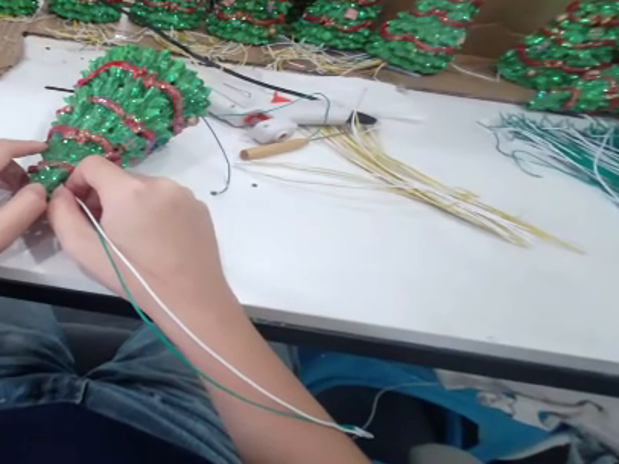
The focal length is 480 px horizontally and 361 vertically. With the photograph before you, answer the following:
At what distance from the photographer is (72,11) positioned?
1.627ft

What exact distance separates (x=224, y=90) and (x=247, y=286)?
0.25 metres

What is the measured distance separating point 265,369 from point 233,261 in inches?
3.32

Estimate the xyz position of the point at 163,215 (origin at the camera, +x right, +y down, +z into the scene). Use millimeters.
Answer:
(-64, -8, 225)

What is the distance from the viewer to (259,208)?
352mm

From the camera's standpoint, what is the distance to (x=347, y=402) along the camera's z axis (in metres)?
1.03

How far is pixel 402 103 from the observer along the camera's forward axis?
55.6 cm

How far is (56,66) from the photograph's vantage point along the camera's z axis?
41.3 centimetres

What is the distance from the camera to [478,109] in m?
0.59

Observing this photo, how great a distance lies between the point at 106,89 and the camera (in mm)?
286

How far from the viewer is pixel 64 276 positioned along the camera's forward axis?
242mm

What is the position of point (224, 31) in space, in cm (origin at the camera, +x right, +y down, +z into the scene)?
(-8.9, -32.6, 58.0)

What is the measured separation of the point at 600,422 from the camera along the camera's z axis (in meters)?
0.62

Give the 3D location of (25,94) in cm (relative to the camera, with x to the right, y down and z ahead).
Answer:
(-23.3, -15.7, 35.7)

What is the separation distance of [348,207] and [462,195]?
93 millimetres
